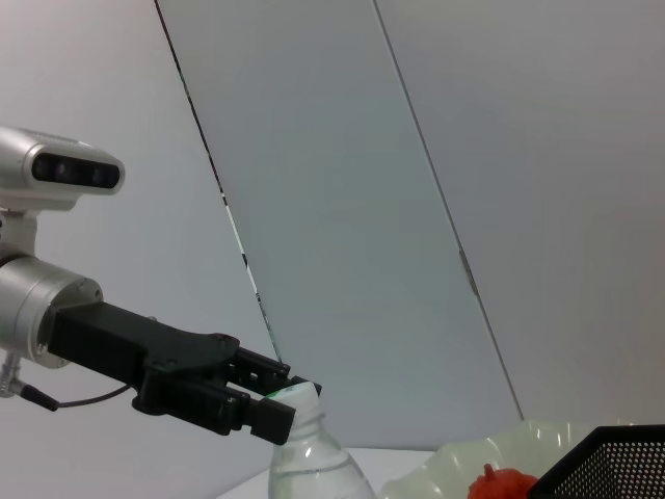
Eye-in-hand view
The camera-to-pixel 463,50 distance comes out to 582 mm.
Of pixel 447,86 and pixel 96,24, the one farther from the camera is pixel 96,24.
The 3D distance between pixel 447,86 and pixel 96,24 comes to 577 mm.
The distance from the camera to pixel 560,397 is 595 mm.
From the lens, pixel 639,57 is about 470 mm away.
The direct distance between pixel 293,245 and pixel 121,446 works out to 342 mm.
